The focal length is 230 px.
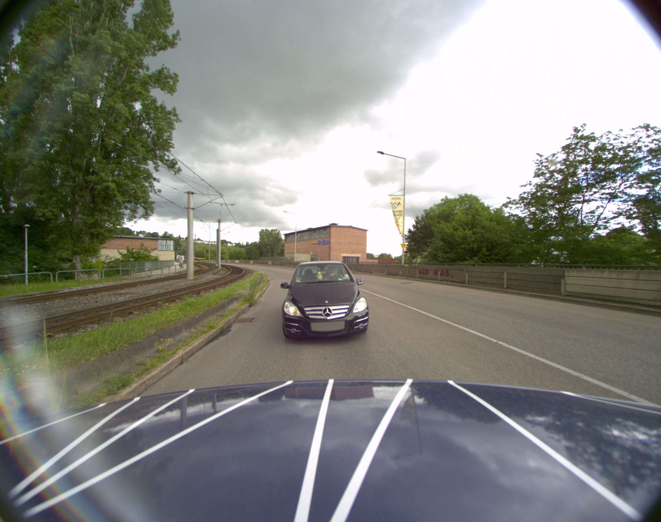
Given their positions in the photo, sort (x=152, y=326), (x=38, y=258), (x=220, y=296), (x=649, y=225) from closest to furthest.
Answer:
1. (x=152, y=326)
2. (x=220, y=296)
3. (x=649, y=225)
4. (x=38, y=258)

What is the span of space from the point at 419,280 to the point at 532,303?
751cm

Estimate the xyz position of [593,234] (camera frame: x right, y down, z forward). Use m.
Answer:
(14.79, -1.66, 13.11)

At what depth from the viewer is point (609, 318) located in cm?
593

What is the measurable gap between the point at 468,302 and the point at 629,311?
145 inches

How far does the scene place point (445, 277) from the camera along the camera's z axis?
1347 cm

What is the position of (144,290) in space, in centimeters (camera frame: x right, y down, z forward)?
(-1014, 148, 1257)

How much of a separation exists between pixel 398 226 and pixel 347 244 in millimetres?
31537

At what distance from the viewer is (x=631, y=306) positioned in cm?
616

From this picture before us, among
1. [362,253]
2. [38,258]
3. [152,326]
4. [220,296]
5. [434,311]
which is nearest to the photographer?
[152,326]

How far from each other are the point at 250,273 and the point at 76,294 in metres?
15.3

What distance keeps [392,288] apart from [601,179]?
12.1 meters

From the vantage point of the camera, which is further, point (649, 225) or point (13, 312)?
point (649, 225)

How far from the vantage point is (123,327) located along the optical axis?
5.34m

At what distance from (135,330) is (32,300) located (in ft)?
31.0

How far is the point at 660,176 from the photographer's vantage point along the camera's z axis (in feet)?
38.4

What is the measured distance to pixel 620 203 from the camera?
41.8 feet

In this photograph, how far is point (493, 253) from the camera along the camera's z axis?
19.6 m

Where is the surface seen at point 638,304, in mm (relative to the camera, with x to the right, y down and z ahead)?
(8027, 1081, 6066)

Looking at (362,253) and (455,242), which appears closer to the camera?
(455,242)

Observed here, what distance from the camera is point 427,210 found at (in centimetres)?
3471

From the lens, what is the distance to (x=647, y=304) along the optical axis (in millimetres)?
5898
